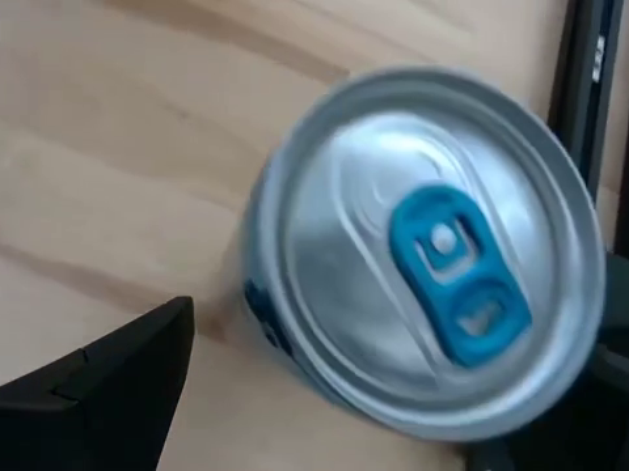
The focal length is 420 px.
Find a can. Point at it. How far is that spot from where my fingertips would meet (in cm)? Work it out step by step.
Where the fingertips would meet: at (329, 310), depth ≈ 10.9 cm
Can: at (425, 250), depth ≈ 5.9 cm
Ahead = object depth - fingertip depth = 5.9 - 10.9 = -5.0 cm
Right of the fingertips ≈ 0.8 cm
Down from the fingertips ≈ -1.7 cm
Straight-line distance = √(ahead² + right² + down²) = √((-5.0)² + 0.8² + (-1.7)²) = 5.3 cm
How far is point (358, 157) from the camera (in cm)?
6.0
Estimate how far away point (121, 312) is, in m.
0.173
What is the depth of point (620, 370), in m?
0.065
